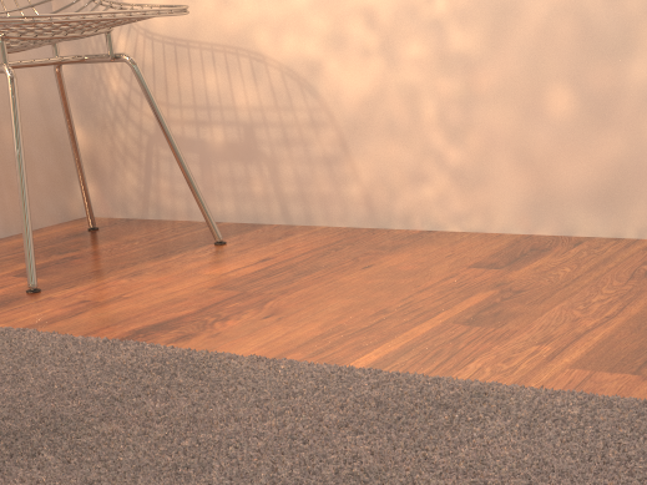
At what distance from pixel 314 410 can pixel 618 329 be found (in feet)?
1.67

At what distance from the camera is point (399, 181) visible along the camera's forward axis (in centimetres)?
232

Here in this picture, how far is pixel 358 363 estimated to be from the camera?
4.69 ft

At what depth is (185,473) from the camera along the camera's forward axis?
3.46ft

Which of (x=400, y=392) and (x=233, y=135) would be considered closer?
(x=400, y=392)

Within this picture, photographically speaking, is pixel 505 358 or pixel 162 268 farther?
pixel 162 268

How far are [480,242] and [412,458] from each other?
1.14 metres

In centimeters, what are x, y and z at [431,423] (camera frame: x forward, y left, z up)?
(113, -11, -19)

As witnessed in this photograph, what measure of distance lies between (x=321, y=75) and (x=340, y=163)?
0.60 feet

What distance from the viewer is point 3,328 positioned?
1687 millimetres

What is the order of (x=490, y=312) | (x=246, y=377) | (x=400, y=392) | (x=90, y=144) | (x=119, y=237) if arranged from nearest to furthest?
(x=400, y=392), (x=246, y=377), (x=490, y=312), (x=119, y=237), (x=90, y=144)

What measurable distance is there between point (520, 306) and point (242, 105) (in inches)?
41.2

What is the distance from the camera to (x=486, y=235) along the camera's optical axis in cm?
221

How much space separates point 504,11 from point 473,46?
0.09m

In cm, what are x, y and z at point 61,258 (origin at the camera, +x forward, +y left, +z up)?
(231, 54, -4)

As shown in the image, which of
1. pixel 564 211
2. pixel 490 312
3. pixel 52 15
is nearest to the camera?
pixel 490 312

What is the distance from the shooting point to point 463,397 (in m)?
1.20

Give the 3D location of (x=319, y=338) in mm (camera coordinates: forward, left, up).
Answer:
(1564, 5, -136)

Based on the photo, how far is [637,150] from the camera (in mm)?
2033

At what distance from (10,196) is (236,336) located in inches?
47.8

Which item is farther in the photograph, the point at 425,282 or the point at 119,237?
the point at 119,237

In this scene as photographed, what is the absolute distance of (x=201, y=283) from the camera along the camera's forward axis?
1.98 m

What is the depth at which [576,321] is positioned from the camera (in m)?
1.55
